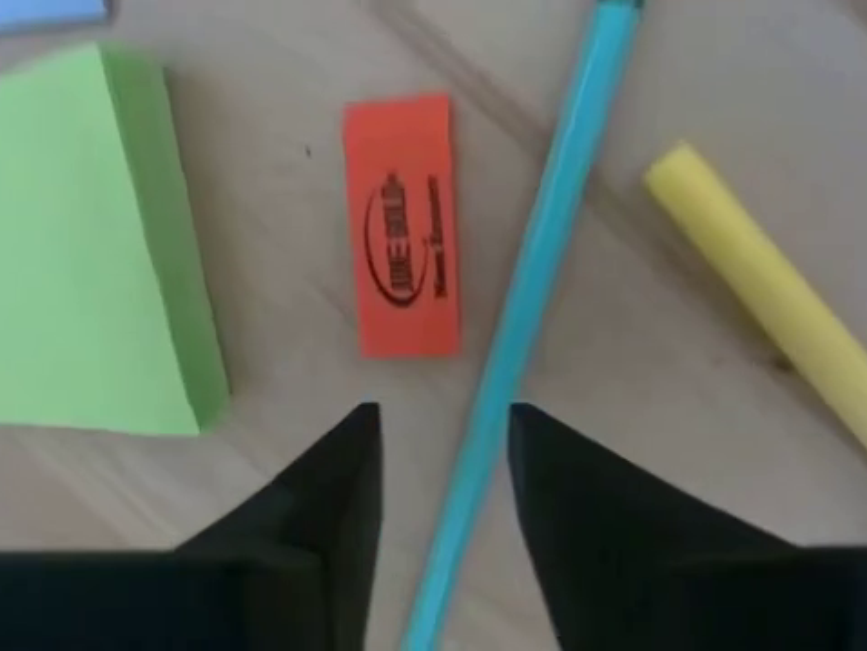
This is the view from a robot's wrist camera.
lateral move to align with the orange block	left by 0.8 cm
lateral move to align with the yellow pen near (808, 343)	right by 6.1 cm
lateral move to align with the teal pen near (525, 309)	right by 1.5 cm
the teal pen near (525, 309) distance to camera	11.3 cm
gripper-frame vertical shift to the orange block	up by 3.5 cm
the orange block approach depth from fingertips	1.6 cm
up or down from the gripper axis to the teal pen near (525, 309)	up
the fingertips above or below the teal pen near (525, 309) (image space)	below
